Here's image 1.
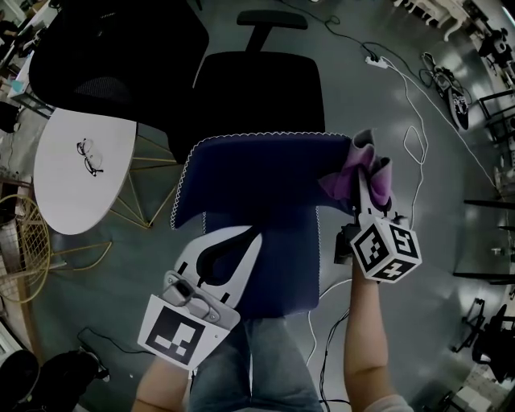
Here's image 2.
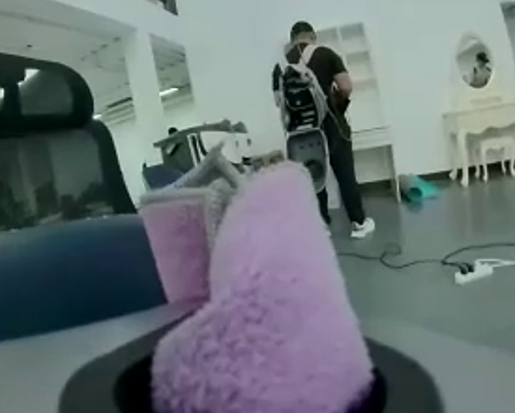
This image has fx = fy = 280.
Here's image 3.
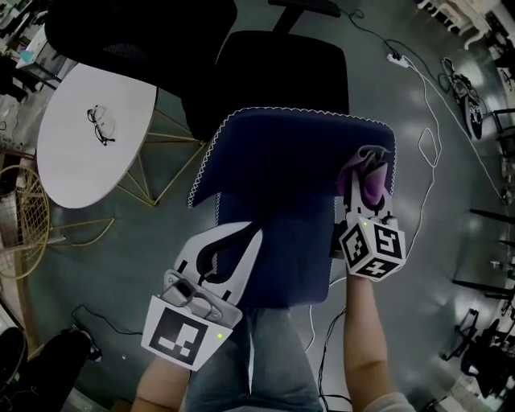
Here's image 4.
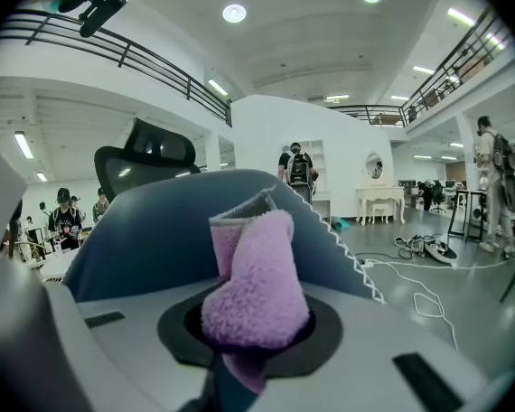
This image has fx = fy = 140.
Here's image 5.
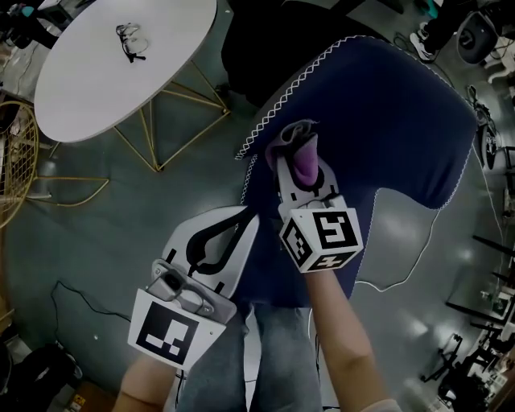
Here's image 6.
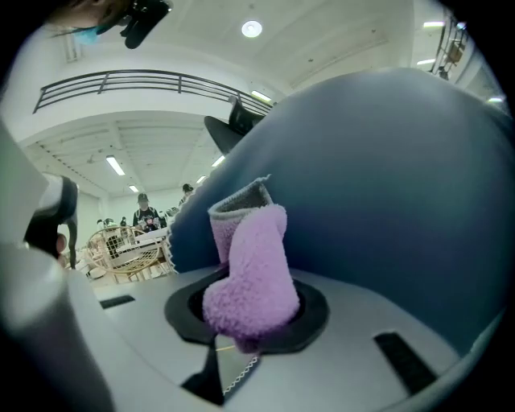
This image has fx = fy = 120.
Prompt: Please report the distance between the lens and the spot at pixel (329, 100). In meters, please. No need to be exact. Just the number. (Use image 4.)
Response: 5.3

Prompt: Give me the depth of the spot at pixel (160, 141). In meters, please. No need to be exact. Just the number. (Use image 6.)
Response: 2.2

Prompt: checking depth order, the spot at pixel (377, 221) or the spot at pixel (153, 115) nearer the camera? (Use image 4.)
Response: spot at pixel (153, 115)

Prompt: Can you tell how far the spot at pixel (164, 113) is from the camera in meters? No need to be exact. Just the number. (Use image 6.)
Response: 1.3

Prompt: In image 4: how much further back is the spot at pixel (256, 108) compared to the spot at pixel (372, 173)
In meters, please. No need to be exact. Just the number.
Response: 0.7

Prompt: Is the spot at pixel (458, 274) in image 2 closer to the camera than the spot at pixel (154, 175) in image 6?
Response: Yep

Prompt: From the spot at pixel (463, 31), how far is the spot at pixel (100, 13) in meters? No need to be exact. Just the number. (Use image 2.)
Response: 3.5

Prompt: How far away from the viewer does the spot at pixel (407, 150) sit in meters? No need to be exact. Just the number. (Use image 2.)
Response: 2.6

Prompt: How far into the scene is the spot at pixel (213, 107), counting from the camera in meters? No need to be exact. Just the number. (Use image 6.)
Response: 1.7

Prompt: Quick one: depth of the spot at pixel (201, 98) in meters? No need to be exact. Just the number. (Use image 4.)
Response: 2.4

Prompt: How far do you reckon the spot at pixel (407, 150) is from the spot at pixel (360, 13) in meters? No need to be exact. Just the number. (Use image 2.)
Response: 1.5

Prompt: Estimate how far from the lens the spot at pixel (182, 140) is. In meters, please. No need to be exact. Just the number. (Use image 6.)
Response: 2.4

